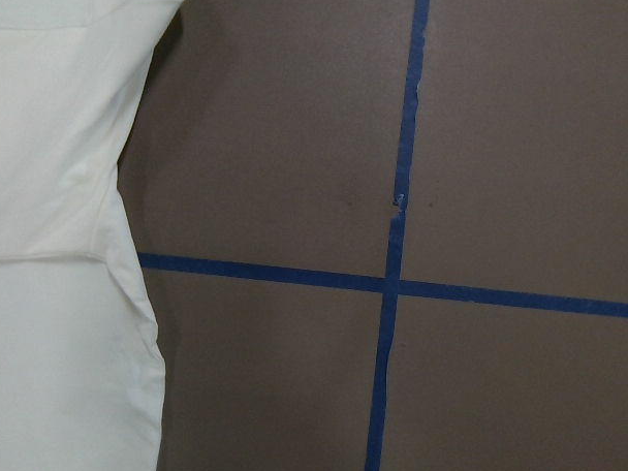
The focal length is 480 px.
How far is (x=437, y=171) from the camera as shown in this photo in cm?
32.3

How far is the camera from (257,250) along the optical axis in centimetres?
31.8

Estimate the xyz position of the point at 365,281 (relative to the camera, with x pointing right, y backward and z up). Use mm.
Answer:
(34, -319, -31)

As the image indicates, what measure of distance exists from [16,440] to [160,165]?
0.199 m

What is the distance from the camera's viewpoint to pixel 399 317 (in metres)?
0.318

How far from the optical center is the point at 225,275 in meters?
0.317

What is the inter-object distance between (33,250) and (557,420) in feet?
1.193

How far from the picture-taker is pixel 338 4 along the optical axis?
1.069ft

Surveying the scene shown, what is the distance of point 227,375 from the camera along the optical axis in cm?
31.4

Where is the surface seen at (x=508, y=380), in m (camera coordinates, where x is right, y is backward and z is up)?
(0.130, -0.319, -0.097)

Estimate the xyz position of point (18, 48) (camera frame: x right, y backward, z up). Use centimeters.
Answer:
(-19.9, -32.0, 12.6)

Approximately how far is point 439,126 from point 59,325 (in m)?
0.284

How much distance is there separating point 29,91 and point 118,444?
0.789ft

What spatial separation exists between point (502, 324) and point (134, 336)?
0.798 ft

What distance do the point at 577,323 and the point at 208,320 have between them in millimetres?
248

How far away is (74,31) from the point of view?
32.2cm

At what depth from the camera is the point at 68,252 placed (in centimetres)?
31.2

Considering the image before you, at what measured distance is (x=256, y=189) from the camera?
32.0 centimetres
